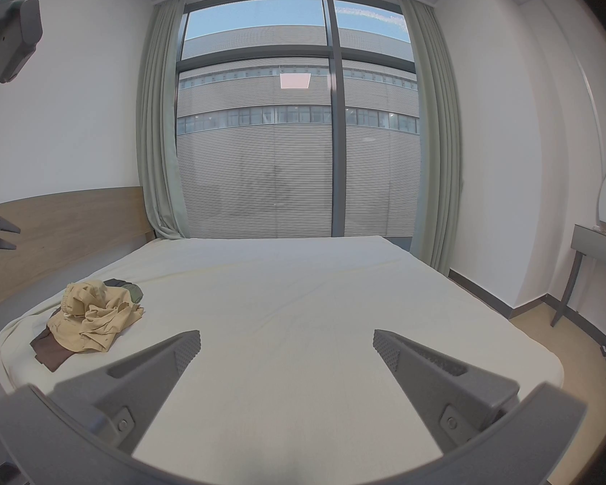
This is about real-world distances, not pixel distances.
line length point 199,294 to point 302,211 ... 1.104 m
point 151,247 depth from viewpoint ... 1.102 m
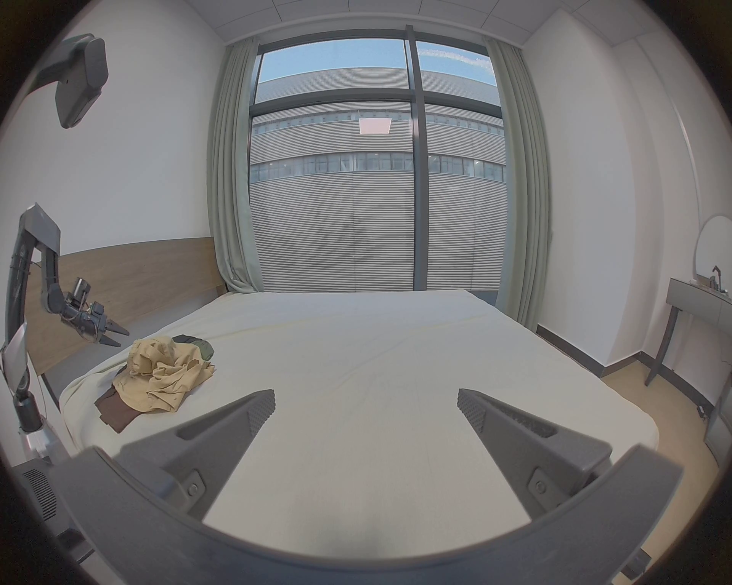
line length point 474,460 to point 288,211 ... 1.713 m
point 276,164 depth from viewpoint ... 1.325 m
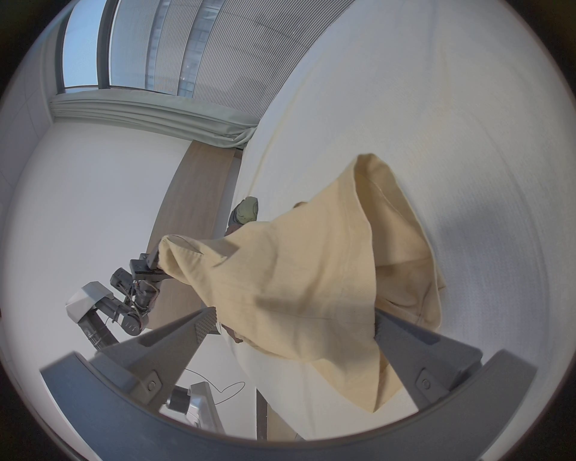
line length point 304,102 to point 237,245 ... 0.426 m
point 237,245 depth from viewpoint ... 0.240 m
